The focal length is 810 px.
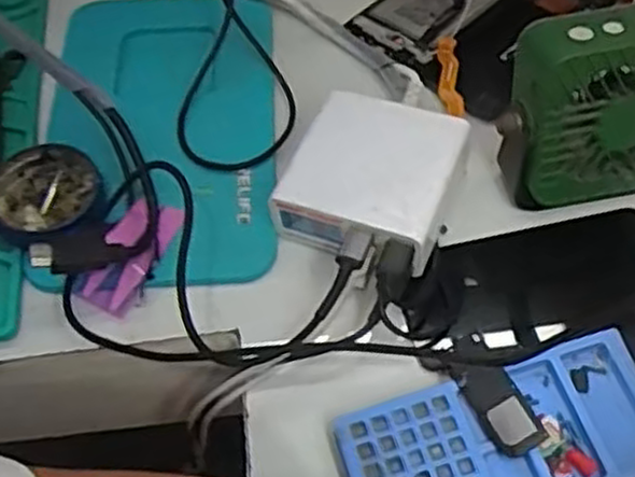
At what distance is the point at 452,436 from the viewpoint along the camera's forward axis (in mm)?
382

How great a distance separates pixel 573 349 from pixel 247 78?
25.3 cm

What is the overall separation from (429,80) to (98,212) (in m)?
0.222

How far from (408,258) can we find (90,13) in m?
0.302

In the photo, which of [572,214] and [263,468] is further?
[572,214]

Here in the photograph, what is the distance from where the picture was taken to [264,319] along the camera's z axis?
1.425ft

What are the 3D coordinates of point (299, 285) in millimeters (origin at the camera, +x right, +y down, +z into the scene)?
(-10, 26, 444)

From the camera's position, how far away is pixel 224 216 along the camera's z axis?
0.462m

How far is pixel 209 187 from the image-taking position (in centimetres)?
47.1

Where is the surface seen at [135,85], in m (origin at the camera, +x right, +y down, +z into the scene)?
(-0.122, -0.103, 0.539)

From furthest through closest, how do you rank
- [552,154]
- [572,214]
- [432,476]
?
[572,214] > [552,154] > [432,476]

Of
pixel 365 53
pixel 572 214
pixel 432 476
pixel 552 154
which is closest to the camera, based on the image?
pixel 432 476

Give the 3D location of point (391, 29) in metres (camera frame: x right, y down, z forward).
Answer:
(0.050, -0.140, 0.534)

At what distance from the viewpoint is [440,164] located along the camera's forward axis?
41.8cm

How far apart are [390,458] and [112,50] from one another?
338mm

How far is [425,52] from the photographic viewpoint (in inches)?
20.36

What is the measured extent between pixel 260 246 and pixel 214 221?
0.104 ft

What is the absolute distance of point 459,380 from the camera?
396mm

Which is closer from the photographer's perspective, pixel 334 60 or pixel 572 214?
pixel 572 214

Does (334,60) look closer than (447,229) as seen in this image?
No

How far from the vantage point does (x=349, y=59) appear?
0.514 m

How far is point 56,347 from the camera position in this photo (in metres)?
0.423

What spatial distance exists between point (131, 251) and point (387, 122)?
0.507ft
